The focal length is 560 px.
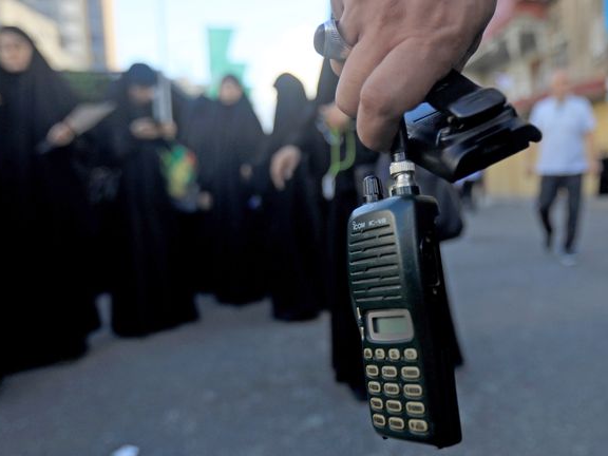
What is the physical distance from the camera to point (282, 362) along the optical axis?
2976 mm

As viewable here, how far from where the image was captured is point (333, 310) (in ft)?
8.34

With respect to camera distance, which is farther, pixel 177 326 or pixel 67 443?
pixel 177 326

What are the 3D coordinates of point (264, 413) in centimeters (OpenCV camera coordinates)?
(-16, 76, 230)

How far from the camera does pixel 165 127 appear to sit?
4.46m

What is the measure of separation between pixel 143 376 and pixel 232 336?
2.73ft

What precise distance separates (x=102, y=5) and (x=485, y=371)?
249ft

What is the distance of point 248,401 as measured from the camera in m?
2.44

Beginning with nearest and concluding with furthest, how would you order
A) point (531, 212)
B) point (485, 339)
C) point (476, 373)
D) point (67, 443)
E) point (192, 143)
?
point (67, 443), point (476, 373), point (485, 339), point (192, 143), point (531, 212)

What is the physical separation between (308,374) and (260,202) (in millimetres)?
2269

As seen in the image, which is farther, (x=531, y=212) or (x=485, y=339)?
(x=531, y=212)

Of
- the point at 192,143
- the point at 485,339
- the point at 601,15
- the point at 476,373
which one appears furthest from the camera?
the point at 601,15

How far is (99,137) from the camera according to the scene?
396 cm

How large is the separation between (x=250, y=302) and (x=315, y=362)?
6.55 ft

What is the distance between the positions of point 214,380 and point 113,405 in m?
0.47

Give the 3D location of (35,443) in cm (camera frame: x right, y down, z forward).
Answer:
(-102, 82, 221)

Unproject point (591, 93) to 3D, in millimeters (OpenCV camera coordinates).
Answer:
(9152, -4287, 17290)

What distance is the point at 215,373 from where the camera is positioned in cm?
287

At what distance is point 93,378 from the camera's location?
2985 mm

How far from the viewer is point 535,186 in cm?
2105

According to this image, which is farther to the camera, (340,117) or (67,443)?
(340,117)

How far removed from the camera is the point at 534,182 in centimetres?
2094

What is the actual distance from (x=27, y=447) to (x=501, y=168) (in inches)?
993
